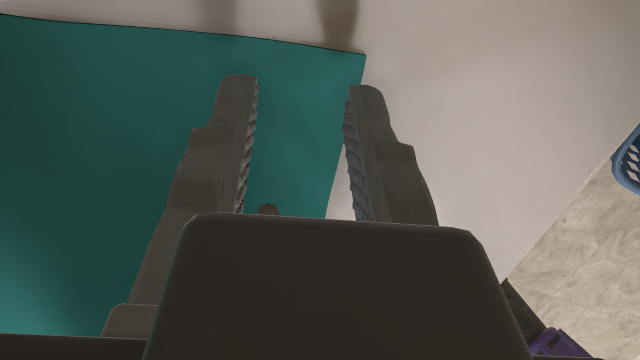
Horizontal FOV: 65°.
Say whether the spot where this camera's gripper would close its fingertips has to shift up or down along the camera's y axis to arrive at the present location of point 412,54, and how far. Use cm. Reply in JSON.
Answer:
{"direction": "up", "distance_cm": 1.9}

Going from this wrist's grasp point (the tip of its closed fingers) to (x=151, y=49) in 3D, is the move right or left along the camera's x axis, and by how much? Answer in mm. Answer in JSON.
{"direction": "left", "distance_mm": 52}

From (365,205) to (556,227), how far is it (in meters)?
1.396

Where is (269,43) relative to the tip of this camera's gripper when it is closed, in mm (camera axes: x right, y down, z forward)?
(-11, -22, 8)

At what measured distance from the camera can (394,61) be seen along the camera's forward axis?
7.12 inches

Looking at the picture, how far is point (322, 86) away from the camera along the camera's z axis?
184 mm

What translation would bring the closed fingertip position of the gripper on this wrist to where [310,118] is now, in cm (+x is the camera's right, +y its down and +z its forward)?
(0.3, 0.2, 2.5)

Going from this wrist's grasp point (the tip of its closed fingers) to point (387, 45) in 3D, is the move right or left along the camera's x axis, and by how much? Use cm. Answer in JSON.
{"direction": "right", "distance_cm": 3.0}

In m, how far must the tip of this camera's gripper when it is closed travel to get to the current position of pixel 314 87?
0.020

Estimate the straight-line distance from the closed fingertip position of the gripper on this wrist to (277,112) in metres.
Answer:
0.024

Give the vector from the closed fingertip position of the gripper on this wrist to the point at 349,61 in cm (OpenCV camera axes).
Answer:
(1.7, -1.7, 1.2)

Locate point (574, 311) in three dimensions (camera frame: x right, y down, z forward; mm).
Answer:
(790, 408, 1554)

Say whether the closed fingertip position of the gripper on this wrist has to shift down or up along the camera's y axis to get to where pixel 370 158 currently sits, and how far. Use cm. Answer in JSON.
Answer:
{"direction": "down", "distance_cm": 2.0}

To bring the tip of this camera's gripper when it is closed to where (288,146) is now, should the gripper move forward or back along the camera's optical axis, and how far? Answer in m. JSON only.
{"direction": "forward", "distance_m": 0.030}

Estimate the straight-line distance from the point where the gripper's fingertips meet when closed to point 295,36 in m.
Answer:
0.026

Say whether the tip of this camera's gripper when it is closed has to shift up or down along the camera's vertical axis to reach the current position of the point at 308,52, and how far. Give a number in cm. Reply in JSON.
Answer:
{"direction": "up", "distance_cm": 1.9}

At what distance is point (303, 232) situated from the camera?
0.161ft

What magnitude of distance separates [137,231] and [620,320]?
1.763 metres

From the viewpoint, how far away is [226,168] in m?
0.115
